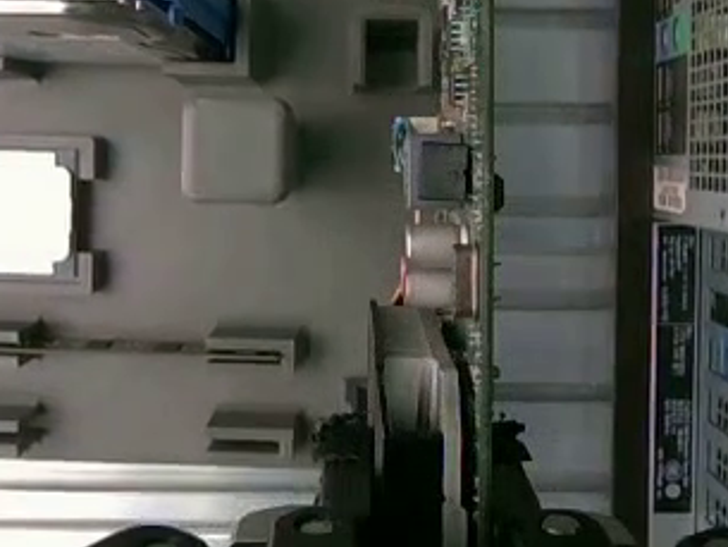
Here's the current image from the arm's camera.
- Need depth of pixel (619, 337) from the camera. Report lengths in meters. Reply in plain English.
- In this image, the depth of pixel (619, 337) is roughly 0.389 m.
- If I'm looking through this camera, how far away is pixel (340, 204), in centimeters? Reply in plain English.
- The range from the camera to pixel (340, 204) is 39.5 cm.
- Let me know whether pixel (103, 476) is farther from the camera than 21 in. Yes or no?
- No.
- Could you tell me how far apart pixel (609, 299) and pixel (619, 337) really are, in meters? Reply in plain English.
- A straight line from pixel (609, 299) to pixel (619, 337) would be 0.019 m long.
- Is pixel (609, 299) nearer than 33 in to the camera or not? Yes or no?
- Yes.
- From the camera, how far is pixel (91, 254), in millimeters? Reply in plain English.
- Measured from the camera, pixel (91, 254) is 387 mm away.
